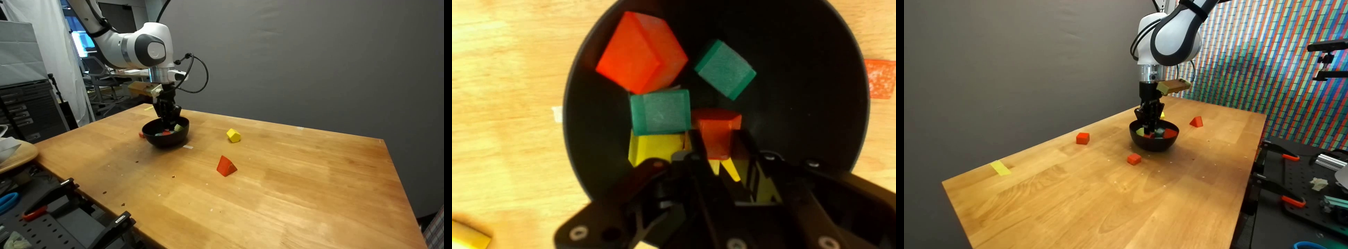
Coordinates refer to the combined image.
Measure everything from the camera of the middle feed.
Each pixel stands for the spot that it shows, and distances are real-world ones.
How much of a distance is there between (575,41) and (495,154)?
4.62 inches

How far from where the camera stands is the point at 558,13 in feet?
0.594

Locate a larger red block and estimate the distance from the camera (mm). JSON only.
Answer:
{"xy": [639, 52], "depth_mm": 129}

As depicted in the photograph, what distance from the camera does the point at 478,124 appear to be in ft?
0.669

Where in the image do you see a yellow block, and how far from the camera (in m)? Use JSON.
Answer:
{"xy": [656, 146], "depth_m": 0.170}

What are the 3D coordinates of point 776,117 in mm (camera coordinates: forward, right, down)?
(197, 78, -6)

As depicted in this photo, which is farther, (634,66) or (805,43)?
(805,43)

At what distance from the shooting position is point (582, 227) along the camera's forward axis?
8.1 cm

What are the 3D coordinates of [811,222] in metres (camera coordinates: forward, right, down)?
(0.075, 0.041, 0.029)

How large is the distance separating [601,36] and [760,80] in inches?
4.78

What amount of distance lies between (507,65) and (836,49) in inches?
8.67

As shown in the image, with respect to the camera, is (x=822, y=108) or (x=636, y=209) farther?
(x=822, y=108)

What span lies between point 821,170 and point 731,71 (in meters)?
0.088

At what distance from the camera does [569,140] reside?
0.145m

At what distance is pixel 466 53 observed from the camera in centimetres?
18.7

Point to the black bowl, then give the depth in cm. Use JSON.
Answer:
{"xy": [799, 69], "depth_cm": 16.9}

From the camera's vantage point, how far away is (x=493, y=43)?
18.6 centimetres

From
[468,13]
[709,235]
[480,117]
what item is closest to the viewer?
[709,235]

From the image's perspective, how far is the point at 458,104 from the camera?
7.81 inches

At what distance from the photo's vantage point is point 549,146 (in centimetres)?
21.2
